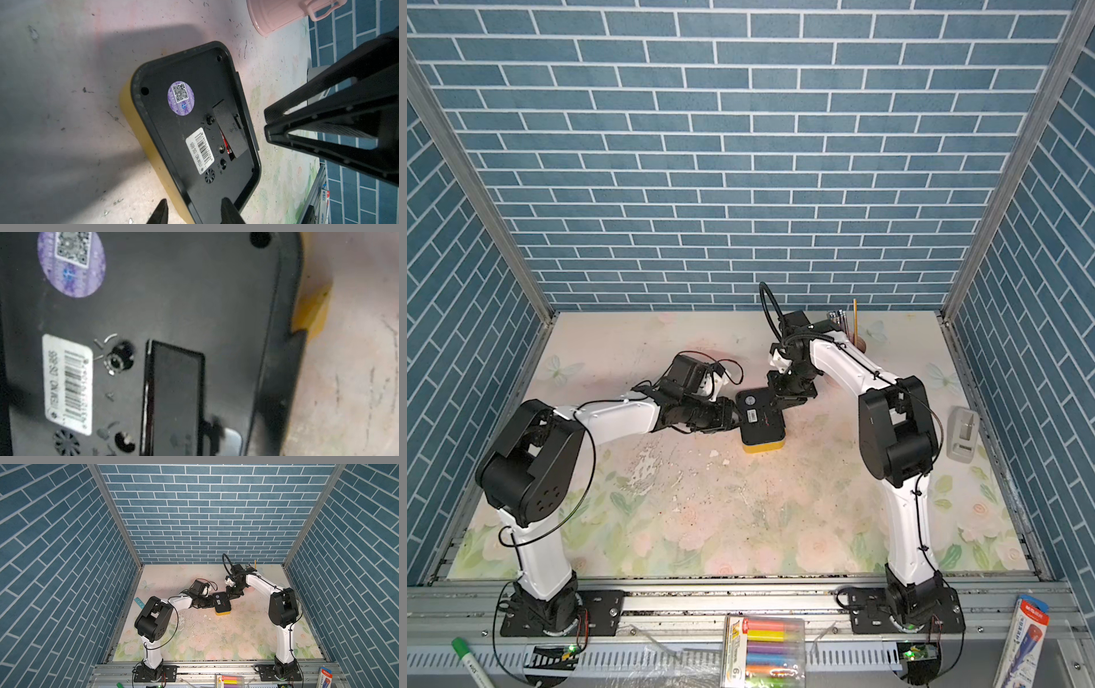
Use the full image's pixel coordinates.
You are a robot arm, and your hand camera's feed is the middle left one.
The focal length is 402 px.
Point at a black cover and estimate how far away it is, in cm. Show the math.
Location: (171, 424)
Opposite edges: (152, 435), (200, 435)
Size in the image = 200 - 152 = 48 px
Real size ~ 1.6 cm
Depth = focal length * real size / size in the image = 402 * 1.6 / 48 = 13.4 cm
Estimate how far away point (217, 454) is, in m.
0.12
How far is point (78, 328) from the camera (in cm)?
12.7
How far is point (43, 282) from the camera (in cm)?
12.7
